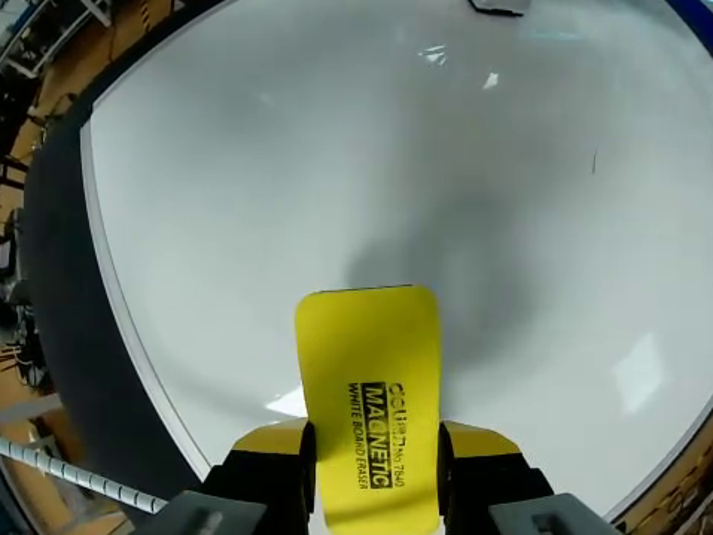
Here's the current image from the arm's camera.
Q1. In the actual world, the surface at column 212, row 46 is how far from the eraser located at column 366, row 371?
A1. around 0.276 m

Q2. Need depth of the surface at column 511, row 404 from the camera.
A2. around 0.153 m

Q3. How far from the camera would you say the surface at column 343, row 175 is?
A3. around 0.174 m

Q4. Which one is deeper in the image, the surface at column 212, row 46 or the eraser located at column 366, row 371?
A4. the surface at column 212, row 46

